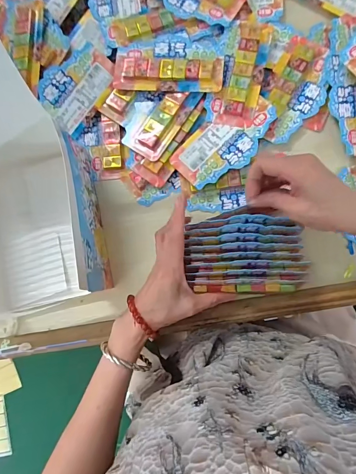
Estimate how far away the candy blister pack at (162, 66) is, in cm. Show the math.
Edge pixels: (115, 60), (224, 62)
Real size ~ 14.6 cm
Size in the image = sqrt((224 - 115)**2 + (62 - 60)**2) = 109 px
Focal length ~ 320 px
Distance = focal length * real size / size in the image = 320 * 14.6 / 109 = 42.9 cm
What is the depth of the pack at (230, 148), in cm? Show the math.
Edge pixels: (175, 169), (276, 113)
Real size ~ 15.2 cm
Size in the image = sqrt((276 - 175)**2 + (169 - 113)**2) = 115 px
Distance = focal length * real size / size in the image = 320 * 15.2 / 115 = 42.3 cm
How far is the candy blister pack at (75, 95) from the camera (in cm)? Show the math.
Edge pixels: (105, 56), (54, 120)
Real size ~ 11.3 cm
Size in the image = sqrt((105 - 54)**2 + (120 - 56)**2) = 82 px
Distance = focal length * real size / size in the image = 320 * 11.3 / 82 = 44.1 cm
